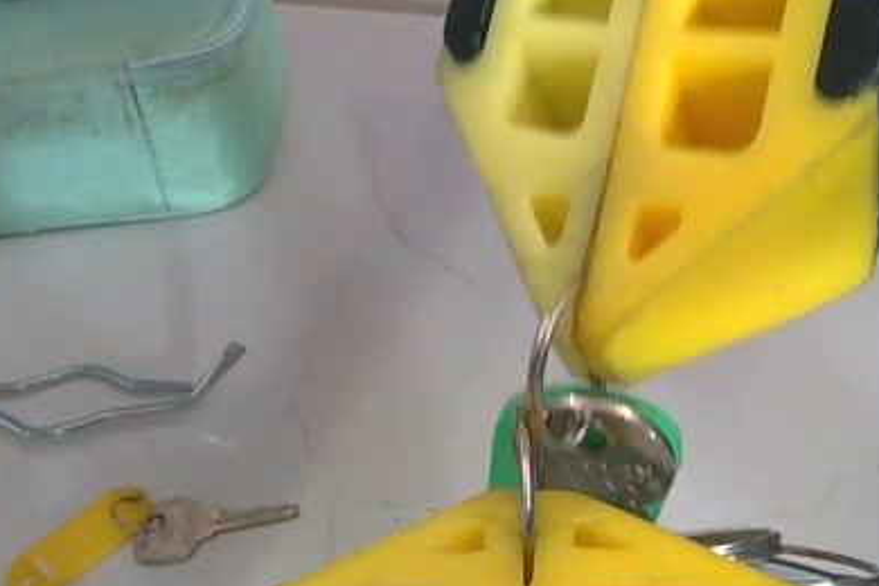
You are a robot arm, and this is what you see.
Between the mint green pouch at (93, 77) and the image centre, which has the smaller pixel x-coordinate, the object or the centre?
the object
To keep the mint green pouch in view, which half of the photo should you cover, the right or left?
right
